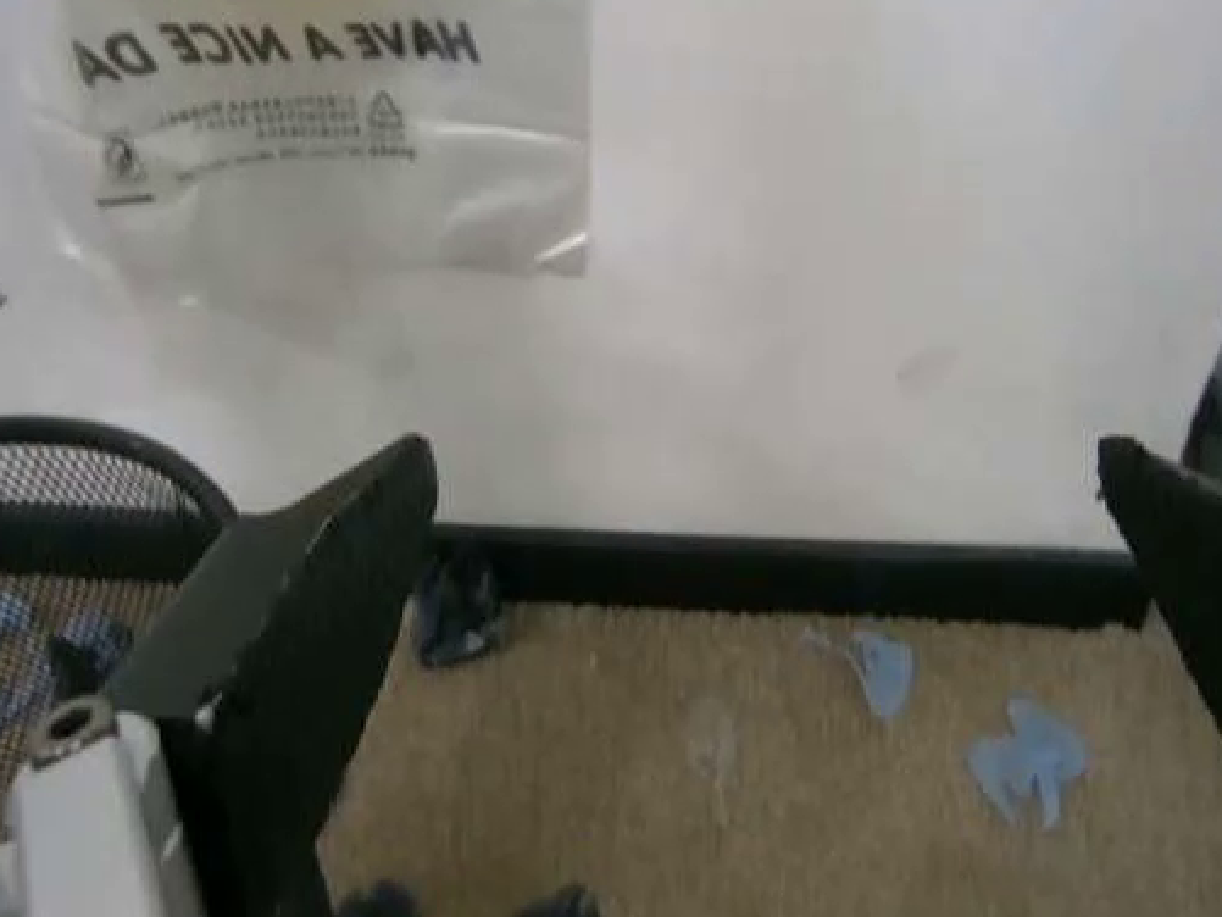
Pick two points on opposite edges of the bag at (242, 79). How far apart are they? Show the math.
Physical span ≈ 27.7 cm
Edge pixels: (28, 79), (584, 79)
Span in the image = 584 - 28 = 556 px
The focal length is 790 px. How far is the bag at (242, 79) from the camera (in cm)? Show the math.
Depth = focal length · physical span / span in the image = 790 · 27.7 / 556 = 39.4 cm
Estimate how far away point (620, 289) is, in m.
0.460
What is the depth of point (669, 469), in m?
0.519
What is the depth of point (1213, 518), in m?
0.095
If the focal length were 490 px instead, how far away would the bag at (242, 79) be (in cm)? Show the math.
Depth = focal length · physical span / span in the image = 490 · 27.7 / 556 = 24.4 cm
